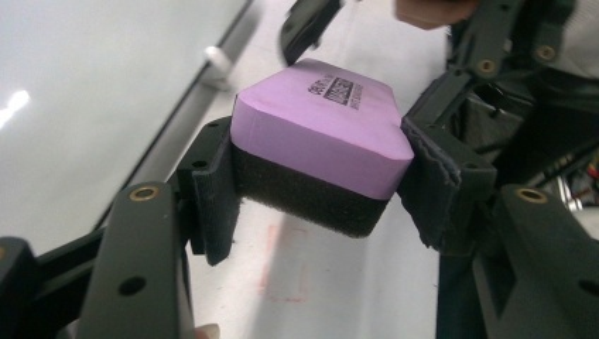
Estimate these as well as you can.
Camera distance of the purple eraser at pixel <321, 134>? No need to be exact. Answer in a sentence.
The depth of the purple eraser at pixel <321, 134> is 8 cm.

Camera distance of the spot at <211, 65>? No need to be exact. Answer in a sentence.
The depth of the spot at <211, 65> is 22 cm.

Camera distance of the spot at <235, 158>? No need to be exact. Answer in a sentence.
The depth of the spot at <235, 158> is 9 cm.

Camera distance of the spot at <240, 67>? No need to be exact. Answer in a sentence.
The depth of the spot at <240, 67> is 26 cm.

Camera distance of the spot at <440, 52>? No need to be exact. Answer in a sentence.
The depth of the spot at <440, 52> is 33 cm.

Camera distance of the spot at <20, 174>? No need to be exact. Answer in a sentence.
The depth of the spot at <20, 174> is 13 cm.

